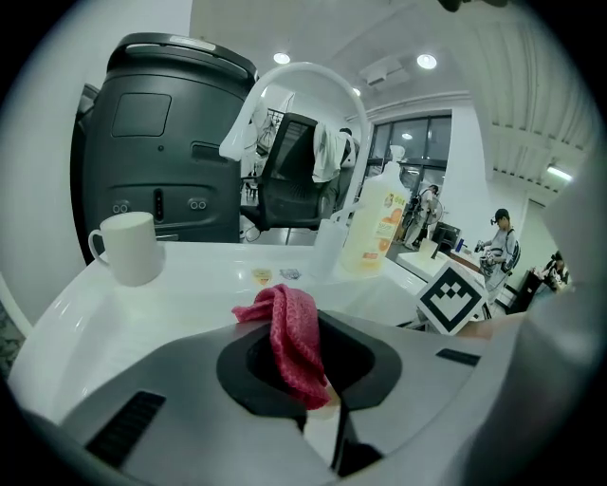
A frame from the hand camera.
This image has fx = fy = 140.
Along the viewing direction, how far away is the cloth at (290, 337), in cm?
Answer: Approx. 7.4cm.
In this picture, how far from the camera is point (360, 284), in cm?
Answer: Approx. 31.9cm.
Now find how far the cloth at (290, 337) is from point (360, 284). (Unit: cm)
Answer: Approx. 28.7cm.
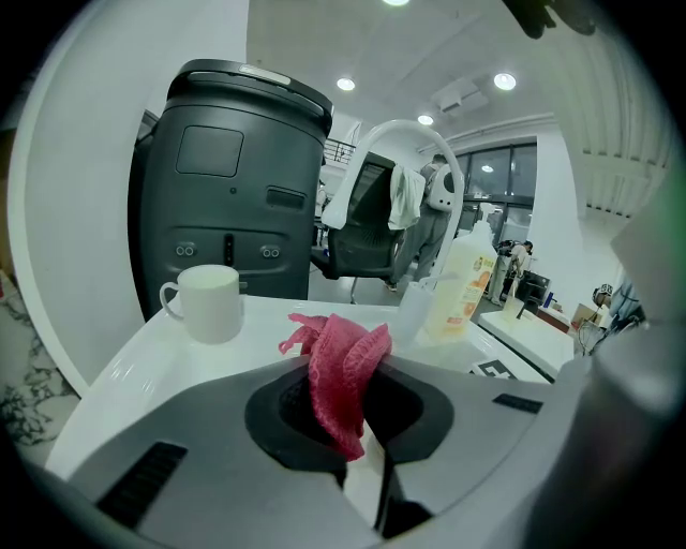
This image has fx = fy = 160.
Along the viewing direction, how far away is the cloth at (341, 375), in cm?
Answer: Approx. 8.1cm.
In this picture, how far from the camera is the dark bin at (232, 181), in cm?
Answer: Approx. 32.7cm.
Now find how far the cloth at (341, 375) is from point (485, 197). (Unit: cm)
Answer: Approx. 631.9cm.
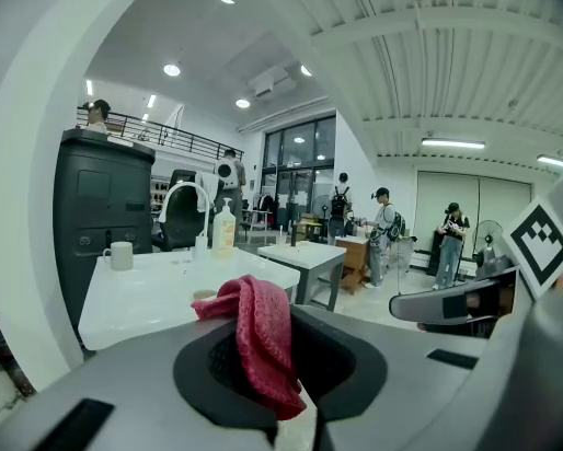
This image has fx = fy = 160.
Along the viewing direction, how far away is point (121, 239), in cm?
Answer: Approx. 62.6cm.
In this picture, how far from the camera is point (303, 180), in cm?
Answer: Approx. 600.7cm.
Now find how far point (303, 180) is from point (186, 140). (Unit: cm)
Answer: Approx. 460.0cm.
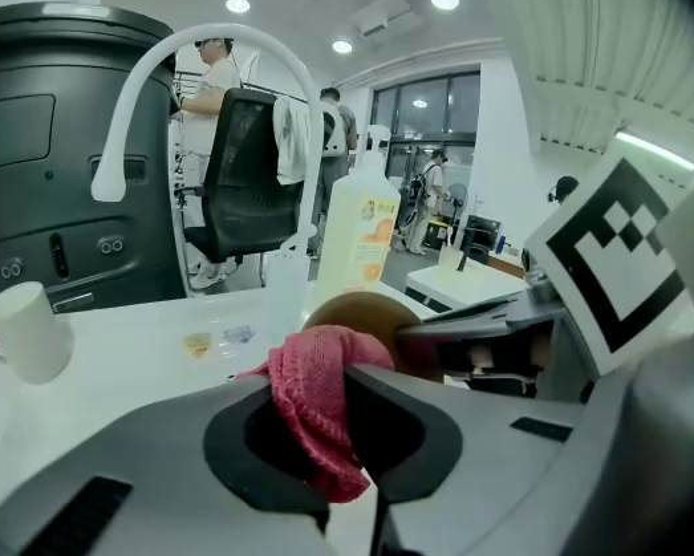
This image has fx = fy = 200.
Along the viewing direction, how far away is point (219, 358), in cm?
Answer: Approx. 21.3cm.
In this picture, how far from the camera is point (412, 316), in cm?
Answer: Approx. 17.2cm.
Now find how far point (280, 110) is from the cloth at (319, 389). (Unit: cm)
Answer: Approx. 75.7cm.
